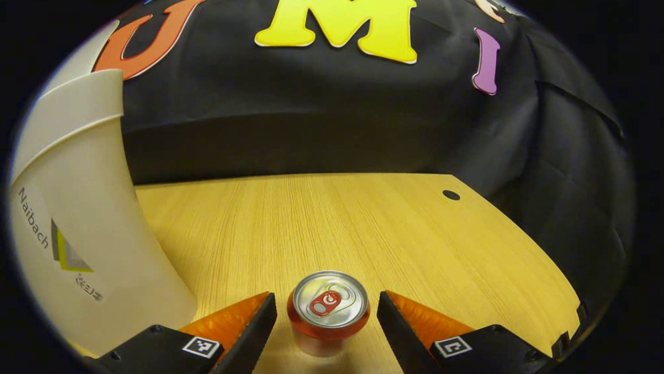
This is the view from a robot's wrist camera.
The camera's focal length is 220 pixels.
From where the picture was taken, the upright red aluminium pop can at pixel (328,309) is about 11 centimetres away.
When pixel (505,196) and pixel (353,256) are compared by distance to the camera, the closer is pixel (353,256).
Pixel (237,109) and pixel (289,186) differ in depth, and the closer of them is pixel (237,109).
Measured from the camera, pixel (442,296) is 23 centimetres away.
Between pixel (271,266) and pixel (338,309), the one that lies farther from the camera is pixel (271,266).
